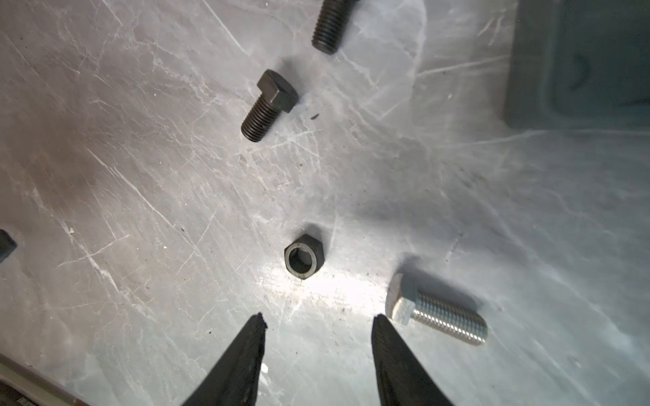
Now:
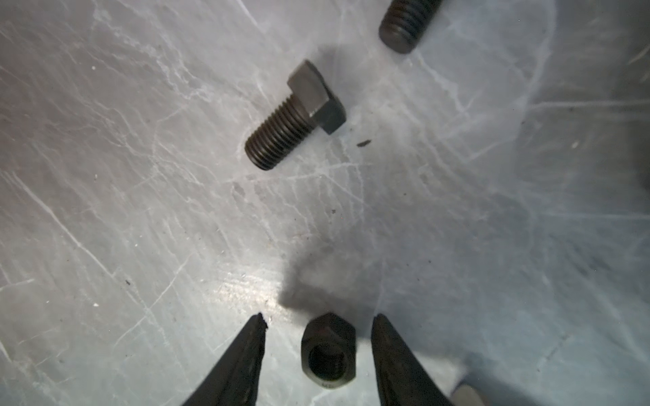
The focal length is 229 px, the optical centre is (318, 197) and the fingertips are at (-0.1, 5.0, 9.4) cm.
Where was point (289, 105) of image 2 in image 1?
[262, 99]
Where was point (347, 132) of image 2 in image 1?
[304, 111]
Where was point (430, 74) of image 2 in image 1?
[351, 64]
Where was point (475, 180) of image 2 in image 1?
[387, 131]
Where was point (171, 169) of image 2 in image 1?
[202, 152]
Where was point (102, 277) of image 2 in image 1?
[167, 228]
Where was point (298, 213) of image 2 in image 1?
[280, 169]
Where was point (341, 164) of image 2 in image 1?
[303, 133]
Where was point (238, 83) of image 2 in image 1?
[237, 90]
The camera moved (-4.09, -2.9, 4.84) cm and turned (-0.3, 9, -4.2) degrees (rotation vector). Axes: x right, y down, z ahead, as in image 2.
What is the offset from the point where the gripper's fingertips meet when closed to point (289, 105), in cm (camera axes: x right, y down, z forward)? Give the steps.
Match in image 1: (262, 99)
Lens distortion: small
Corrected for the turn = (262, 99) rotated by (0.3, -9, 4.2) degrees = (230, 87)
Parallax in x = 230 - 289 = -59 px
Pixels from centre = 230 - 318 = -88 px
Depth = (focal length * move right - pixels from centre * move ahead) / parallax = (229 * (-4.09) - (-88) * 4.84) / (-59) = (-936.61 - (-425.92)) / (-59) = -510.69 / (-59) = 8.7 cm
Right of the camera ≈ -1.1 cm
Down from the camera ≈ -3.3 cm
Offset = (right, down, depth) - fingertips = (-1.1, -3.3, 8.7) - (-0.1, 5.0, 9.4) = (-1.0, -8.3, -0.7) cm
Between the fingers? no
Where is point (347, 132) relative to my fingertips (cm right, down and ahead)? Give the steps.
Match in image 1: (304, 111)
Lens distortion: small
Corrected for the turn = (304, 111) rotated by (0.3, -9, 4.2) degrees = (274, 106)
Parallax in x = 274 - 347 = -73 px
Pixels from centre = 274 - 318 = -44 px
Depth = (focal length * move right - pixels from centre * move ahead) / parallax = (229 * (-4.09) - (-44) * 4.84) / (-73) = (-936.61 - (-212.96)) / (-73) = -723.65 / (-73) = 9.9 cm
Right of the camera = (x - centre x) * depth / focal length = (347 - 318) * 9.9 / 229 = 1.3 cm
Down from the camera = (y - centre y) * depth / focal length = (132 - 197) * 9.9 / 229 = -2.8 cm
Offset = (right, down, depth) - fingertips = (1.3, -2.8, 9.9) - (-0.1, 5.0, 9.4) = (1.4, -7.8, 0.5) cm
Between the fingers? no
